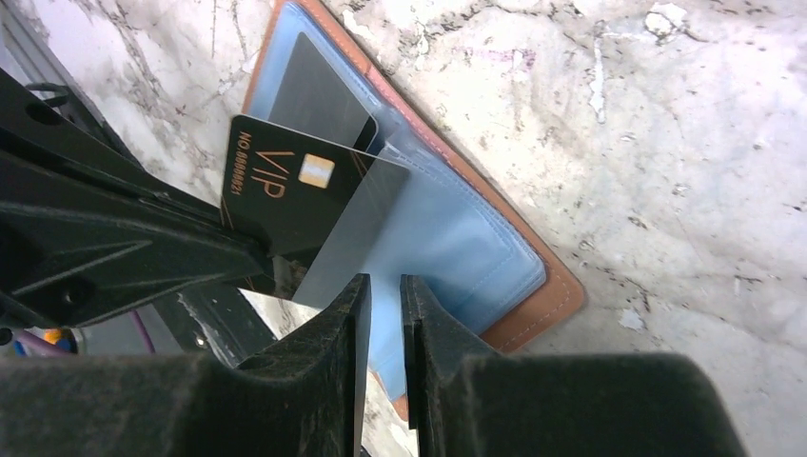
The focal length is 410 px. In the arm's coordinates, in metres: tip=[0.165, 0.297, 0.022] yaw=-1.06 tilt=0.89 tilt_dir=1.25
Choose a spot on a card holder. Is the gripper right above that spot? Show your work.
Card holder: at (458, 238)
Where the gripper would land: (396, 278)
Gap right in the image ≈ 0.025 m
Gap up in the image ≈ 0.020 m
Image right, in the arm's axes = (cos(yaw), sin(yaw)) = (cos(-1.06), sin(-1.06)) = (0.489, -0.872)
Image up, in the arm's axes = (-sin(yaw), cos(yaw)) = (0.872, 0.489)
Move = gap right * image right + gap up * image up = 0.025 * (0.489, -0.872) + 0.020 * (0.872, 0.489) = (0.030, -0.012) m
Target = tip + move = (0.165, 0.297) + (0.030, -0.012) = (0.195, 0.285) m
Distance to move = sqrt(0.030^2 + (-0.012)^2) = 0.032 m
Lined up (within 0.02 m)? 0.032 >= 0.02, so no
